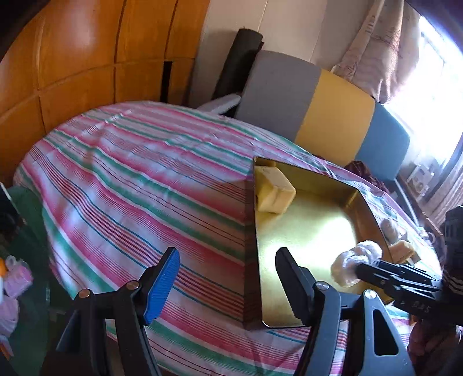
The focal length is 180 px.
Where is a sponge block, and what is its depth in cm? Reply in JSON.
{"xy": [273, 191], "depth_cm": 25.9}
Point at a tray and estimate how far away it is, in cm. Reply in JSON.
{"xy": [312, 231], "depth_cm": 28.7}
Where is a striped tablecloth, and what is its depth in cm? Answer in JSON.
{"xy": [145, 173], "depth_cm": 30.0}
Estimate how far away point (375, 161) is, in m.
0.780
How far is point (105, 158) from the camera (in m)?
0.304
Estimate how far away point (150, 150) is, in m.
0.352
